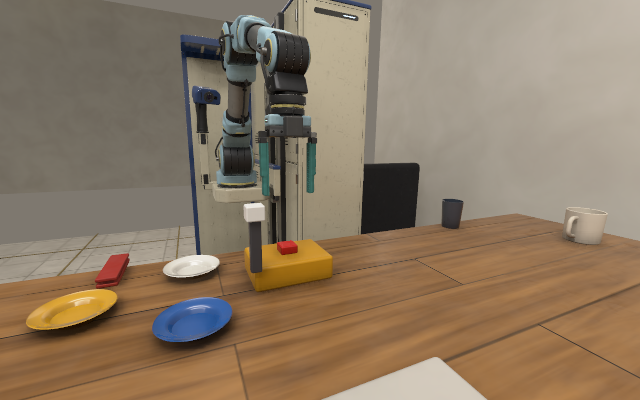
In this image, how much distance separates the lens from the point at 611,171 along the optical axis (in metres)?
1.164

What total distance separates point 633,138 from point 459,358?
4.292ft

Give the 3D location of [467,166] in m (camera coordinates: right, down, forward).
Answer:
(0.896, -0.203, 1.766)

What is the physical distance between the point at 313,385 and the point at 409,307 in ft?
0.758

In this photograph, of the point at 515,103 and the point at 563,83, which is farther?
the point at 515,103

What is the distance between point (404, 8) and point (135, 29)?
5740 millimetres

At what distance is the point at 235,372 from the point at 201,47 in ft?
4.598

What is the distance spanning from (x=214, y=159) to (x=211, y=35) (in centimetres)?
590.9

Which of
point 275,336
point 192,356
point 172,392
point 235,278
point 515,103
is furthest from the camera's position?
point 515,103

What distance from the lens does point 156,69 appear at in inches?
231.09

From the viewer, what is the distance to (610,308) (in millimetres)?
505

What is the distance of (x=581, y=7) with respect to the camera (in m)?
1.214

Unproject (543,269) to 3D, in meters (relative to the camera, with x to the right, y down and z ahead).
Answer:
(0.506, 0.157, 0.659)

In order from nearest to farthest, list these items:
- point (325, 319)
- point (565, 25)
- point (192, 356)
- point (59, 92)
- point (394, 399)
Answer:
point (394, 399)
point (192, 356)
point (325, 319)
point (565, 25)
point (59, 92)

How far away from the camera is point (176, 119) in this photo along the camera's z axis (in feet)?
20.267

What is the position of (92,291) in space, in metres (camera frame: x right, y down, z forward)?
(-0.395, 0.159, 0.505)

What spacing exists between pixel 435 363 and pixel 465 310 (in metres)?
0.180

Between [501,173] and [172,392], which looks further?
[501,173]

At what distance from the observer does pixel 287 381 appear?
0.344 meters

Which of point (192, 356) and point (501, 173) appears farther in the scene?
point (501, 173)

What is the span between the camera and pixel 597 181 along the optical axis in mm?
1206

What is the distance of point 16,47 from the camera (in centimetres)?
500.0

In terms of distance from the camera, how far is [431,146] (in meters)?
2.016
